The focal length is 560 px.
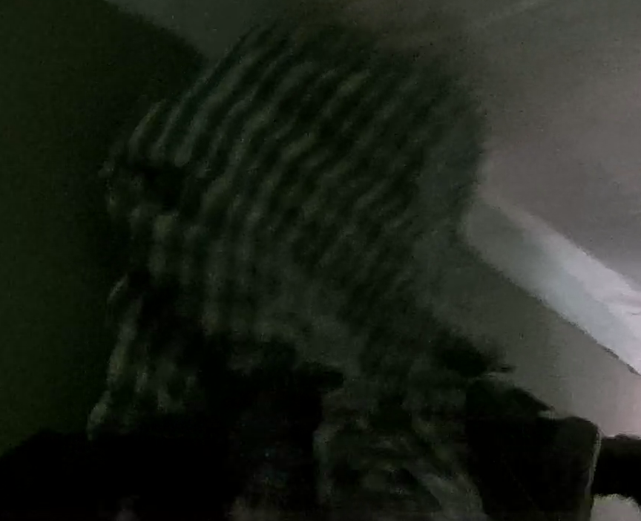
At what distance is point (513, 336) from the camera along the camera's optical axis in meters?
0.37

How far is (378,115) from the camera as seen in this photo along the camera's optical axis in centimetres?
20.4

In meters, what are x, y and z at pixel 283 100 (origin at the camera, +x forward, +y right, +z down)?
(0.194, -0.014, -0.057)

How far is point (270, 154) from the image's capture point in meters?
0.19

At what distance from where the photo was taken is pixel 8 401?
14.2 cm

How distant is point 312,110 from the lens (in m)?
0.20

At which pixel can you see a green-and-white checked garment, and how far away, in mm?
[297,182], 192 mm

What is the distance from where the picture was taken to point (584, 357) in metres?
0.45

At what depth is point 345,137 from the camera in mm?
201

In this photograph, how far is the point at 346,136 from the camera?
0.658ft

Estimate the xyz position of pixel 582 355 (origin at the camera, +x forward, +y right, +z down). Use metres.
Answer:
(0.448, 0.231, 0.087)
